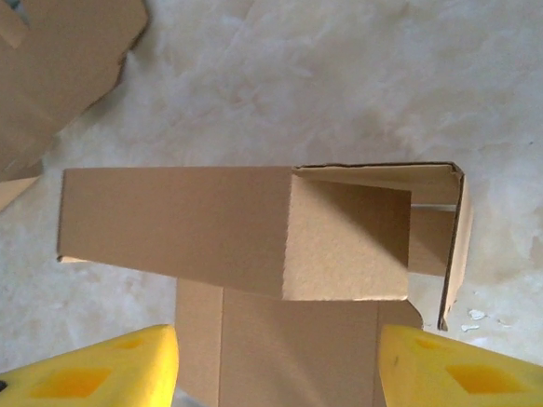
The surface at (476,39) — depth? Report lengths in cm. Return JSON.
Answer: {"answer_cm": 23.9}
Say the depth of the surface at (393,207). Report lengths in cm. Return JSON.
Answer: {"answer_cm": 15.3}
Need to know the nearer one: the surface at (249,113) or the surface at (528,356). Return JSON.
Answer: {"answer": "surface at (528,356)"}
